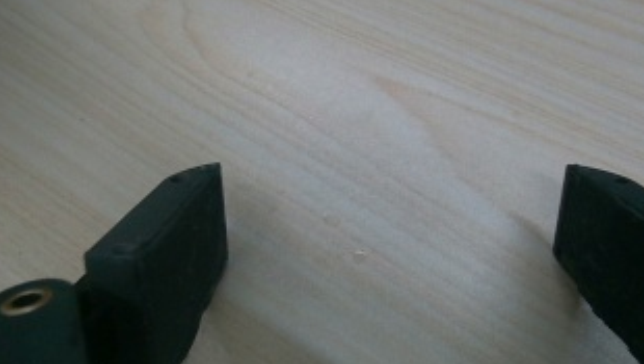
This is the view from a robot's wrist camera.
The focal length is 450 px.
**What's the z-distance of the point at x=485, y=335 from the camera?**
Maybe 9.6 cm.

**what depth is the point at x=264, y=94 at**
The camera is 12.7 cm from the point at x=264, y=94.

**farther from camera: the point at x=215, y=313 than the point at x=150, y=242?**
Yes

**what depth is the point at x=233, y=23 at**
I'd say 14.0 cm.

